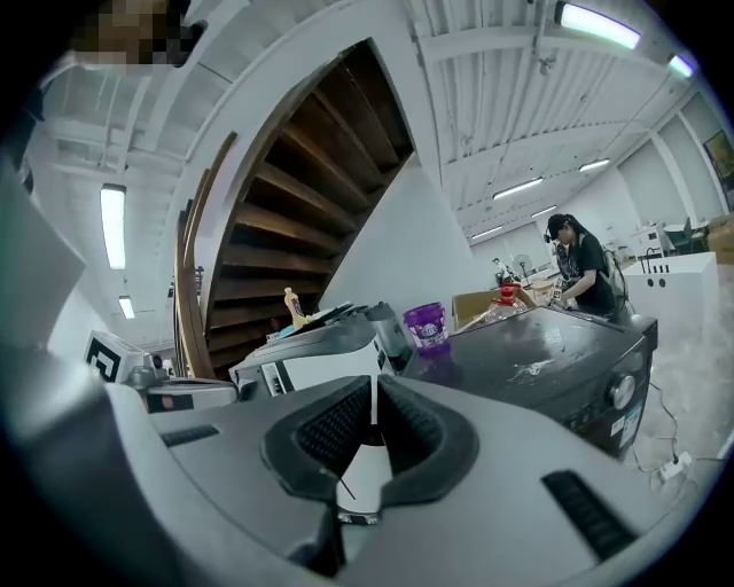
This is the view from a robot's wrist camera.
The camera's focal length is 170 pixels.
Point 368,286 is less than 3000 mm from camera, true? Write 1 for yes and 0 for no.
1
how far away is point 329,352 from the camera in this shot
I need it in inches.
approx. 21.6 in
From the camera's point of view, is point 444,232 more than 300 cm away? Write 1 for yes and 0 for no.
0
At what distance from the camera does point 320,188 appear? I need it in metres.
approx. 1.230 m
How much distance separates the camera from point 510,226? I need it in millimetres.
approx. 3874 mm
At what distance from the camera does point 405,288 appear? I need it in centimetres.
approx. 172.8 cm
